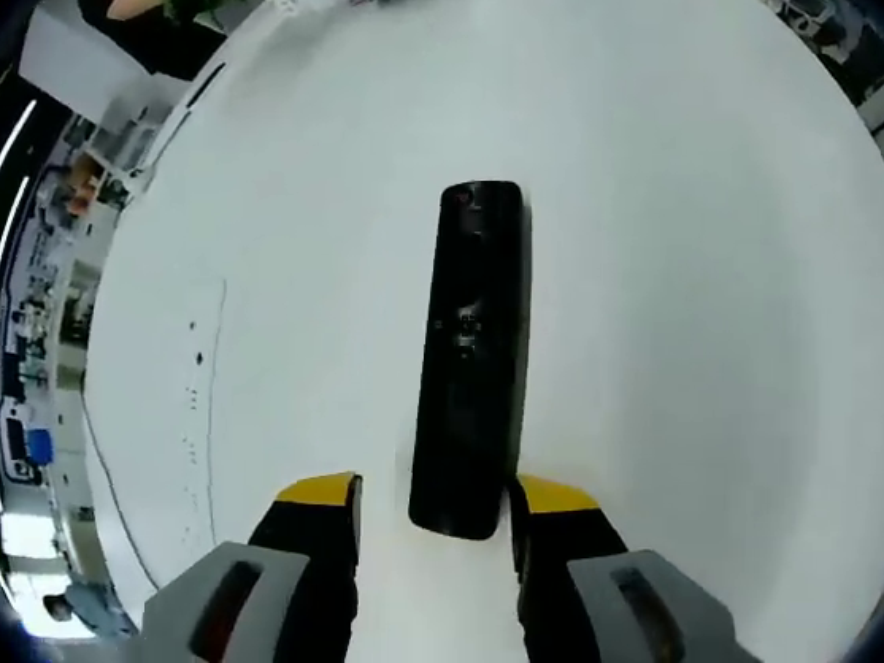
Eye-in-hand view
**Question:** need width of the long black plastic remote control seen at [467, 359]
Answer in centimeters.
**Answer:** 4.0 cm

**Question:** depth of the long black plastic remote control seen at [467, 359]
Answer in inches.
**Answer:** 4.9 in

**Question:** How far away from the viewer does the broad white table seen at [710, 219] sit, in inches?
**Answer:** 4.6 in

